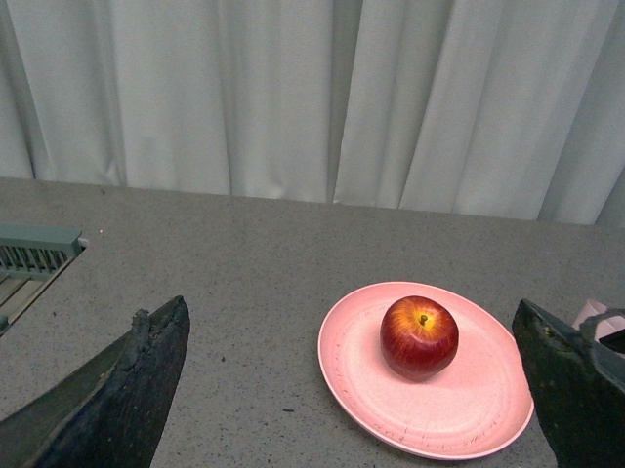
The separation between the fingertips and the plate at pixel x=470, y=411 measures 35.5 centimetres.
The distance from the camera to the apple is 38.0 centimetres.
The left-right offset of the apple with respect to the end effector is 9.6 centimetres right.
